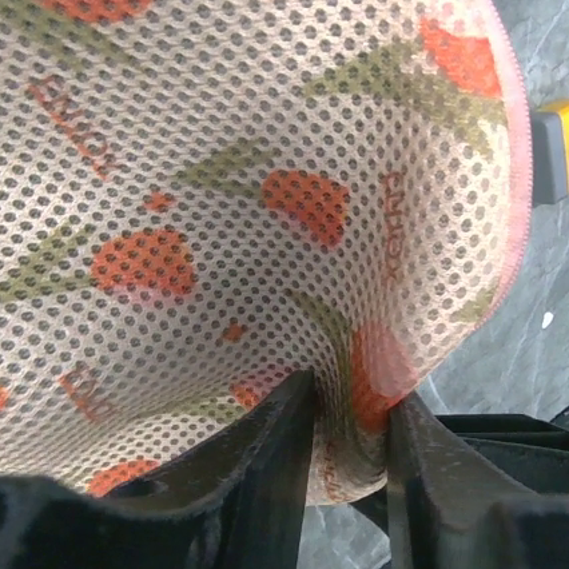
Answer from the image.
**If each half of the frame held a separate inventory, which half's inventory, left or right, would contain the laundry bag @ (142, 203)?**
left

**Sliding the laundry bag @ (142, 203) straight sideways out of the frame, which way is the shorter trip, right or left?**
left

